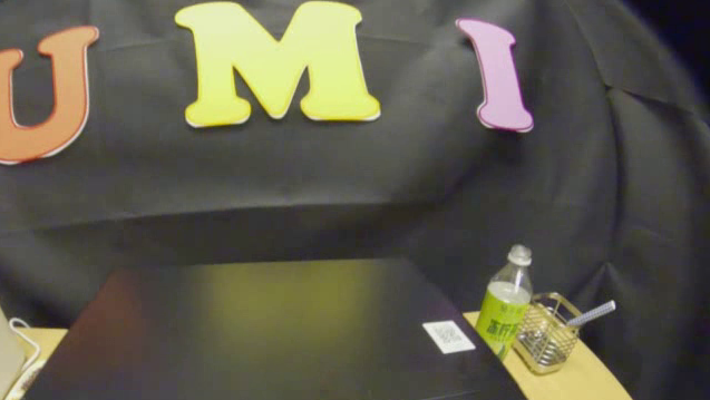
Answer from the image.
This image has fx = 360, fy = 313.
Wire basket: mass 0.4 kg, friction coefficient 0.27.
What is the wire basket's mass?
The wire basket's mass is 0.4 kg.
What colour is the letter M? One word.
Yellow
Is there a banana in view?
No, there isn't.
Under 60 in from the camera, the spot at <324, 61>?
yes
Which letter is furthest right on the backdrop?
The letter I
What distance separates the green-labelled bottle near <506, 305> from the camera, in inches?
~15.4 in
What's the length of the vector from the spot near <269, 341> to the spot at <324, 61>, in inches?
~23.4 in
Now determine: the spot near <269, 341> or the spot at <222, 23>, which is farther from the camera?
the spot at <222, 23>
